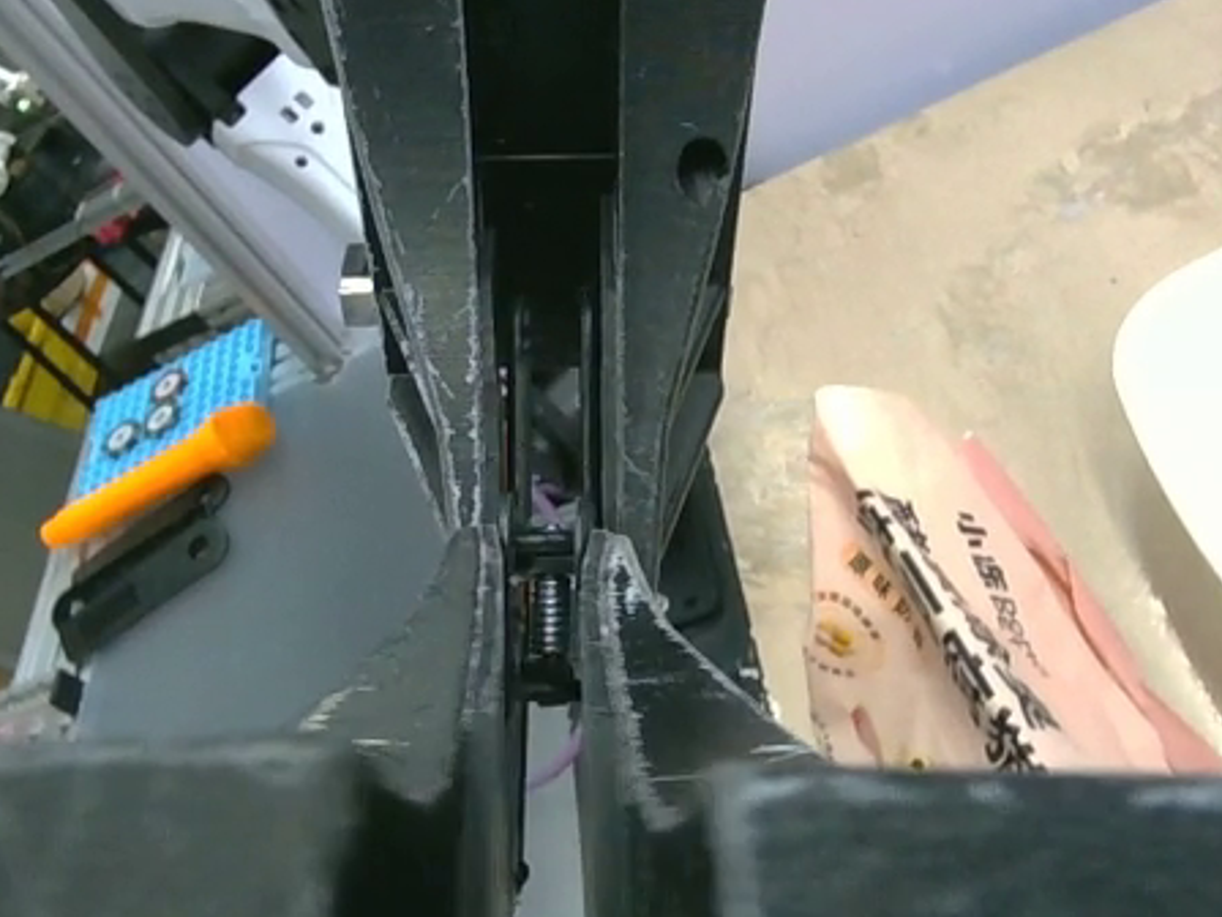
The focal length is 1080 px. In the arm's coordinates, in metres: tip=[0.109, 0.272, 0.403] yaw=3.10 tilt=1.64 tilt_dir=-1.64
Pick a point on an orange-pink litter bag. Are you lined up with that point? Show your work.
Orange-pink litter bag: pixel (958, 650)
Going straight down, the gripper lands: below the picture
Gap right in the picture ≈ 0.034 m
Gap up in the picture ≈ 0.092 m
Picture right, in the arm's axes = (cos(yaw), sin(yaw)) = (cos(3.10), sin(3.10)) = (-0.999, 0.042)
Picture up, in the arm's axes = (-sin(yaw), cos(yaw)) = (-0.042, -0.999)
Move = gap right × picture right + gap up × picture up = 0.034 × (-0.999, 0.042) + 0.092 × (-0.042, -0.999) = (-0.038, -0.090) m
Goal = tip + move = (0.109, 0.272) + (-0.038, -0.090) = (0.071, 0.182) m
Length of the move = √((-0.038)² + (-0.090)²) = 0.098 m
Lined up (within 0.02 m)? 0.098 ≥ 0.02, so no
